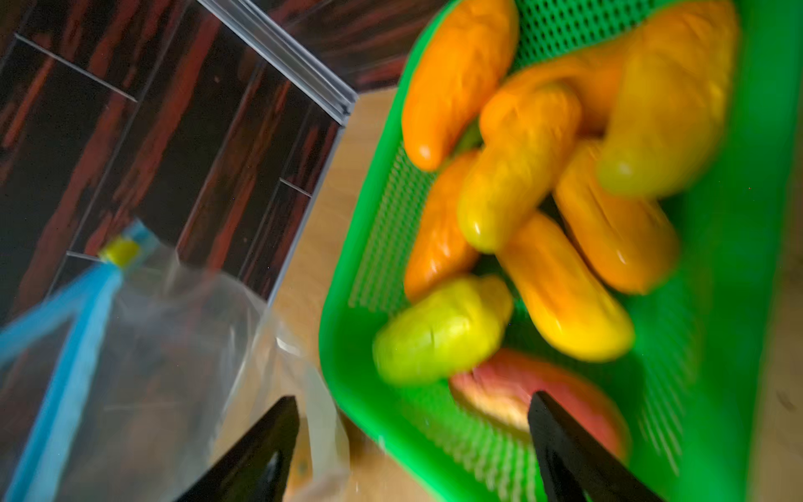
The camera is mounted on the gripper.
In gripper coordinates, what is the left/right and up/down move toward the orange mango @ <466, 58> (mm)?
right 47, then up 115

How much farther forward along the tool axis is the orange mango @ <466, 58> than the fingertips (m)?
0.21

